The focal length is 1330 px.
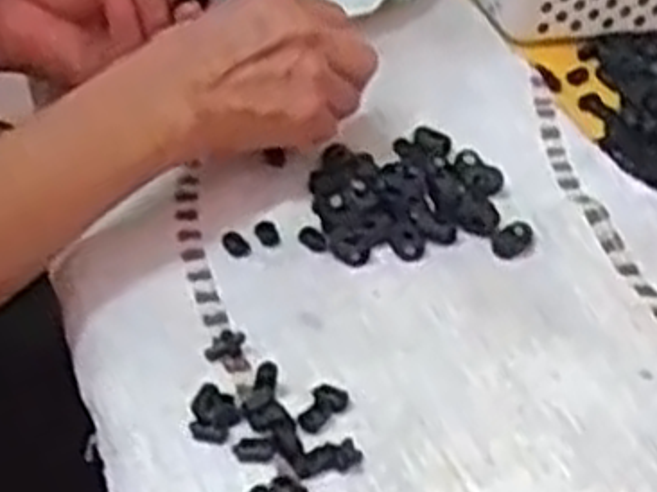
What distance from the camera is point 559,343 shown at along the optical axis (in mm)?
590

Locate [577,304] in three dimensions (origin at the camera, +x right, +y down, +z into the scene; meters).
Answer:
(0.115, 0.027, 0.609)

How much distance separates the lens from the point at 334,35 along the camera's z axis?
66.9cm

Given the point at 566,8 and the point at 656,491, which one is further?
the point at 566,8

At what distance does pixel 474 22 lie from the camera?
0.822 metres

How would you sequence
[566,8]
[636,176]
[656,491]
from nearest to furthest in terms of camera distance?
[656,491] → [636,176] → [566,8]

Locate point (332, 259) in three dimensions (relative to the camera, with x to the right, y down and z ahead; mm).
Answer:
(2, 6, 643)

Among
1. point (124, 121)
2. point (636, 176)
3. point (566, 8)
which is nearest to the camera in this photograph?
point (124, 121)

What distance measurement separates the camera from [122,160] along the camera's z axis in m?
0.609

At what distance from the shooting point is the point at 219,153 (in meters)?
0.674

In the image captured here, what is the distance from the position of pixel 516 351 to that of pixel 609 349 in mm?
42

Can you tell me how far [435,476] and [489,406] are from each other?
0.047m

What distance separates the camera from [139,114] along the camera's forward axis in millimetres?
610

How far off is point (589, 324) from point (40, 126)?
0.261 metres

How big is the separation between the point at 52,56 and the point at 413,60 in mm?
206

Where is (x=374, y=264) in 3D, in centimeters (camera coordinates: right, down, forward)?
(2.2, 0.9, 64.3)

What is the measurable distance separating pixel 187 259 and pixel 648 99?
0.297m

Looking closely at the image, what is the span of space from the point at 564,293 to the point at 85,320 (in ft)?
0.718

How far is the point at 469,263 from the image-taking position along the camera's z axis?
0.647m

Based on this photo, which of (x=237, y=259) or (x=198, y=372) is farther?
(x=237, y=259)

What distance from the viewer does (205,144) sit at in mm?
660

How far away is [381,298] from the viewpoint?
62.6 cm
